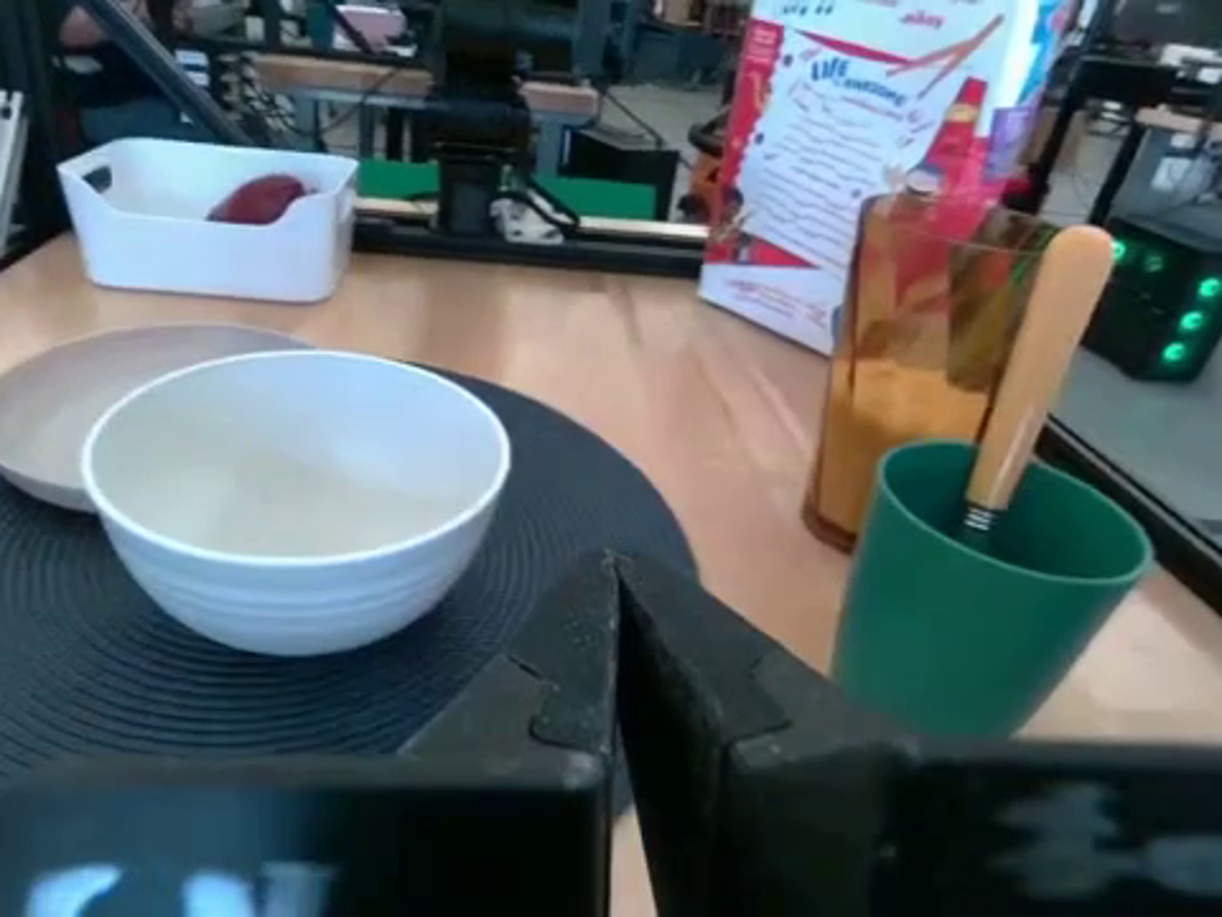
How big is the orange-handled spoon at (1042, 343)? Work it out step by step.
Real size ~ 10.4 cm
Endpoints: (967, 525), (1090, 228)
Size in pixels = sqrt((1090 - 967)**2 + (525 - 228)**2) = 321 px
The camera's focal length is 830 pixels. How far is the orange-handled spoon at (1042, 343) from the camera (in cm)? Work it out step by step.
Distance from the camera = focal length * real size / size in pixels = 830 * 10.4 / 321 = 26.9 cm
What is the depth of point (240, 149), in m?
0.67
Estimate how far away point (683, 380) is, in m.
0.56
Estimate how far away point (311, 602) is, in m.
0.25
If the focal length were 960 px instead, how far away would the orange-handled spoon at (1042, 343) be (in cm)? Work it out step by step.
Distance from the camera = focal length * real size / size in pixels = 960 * 10.4 / 321 = 31.1 cm
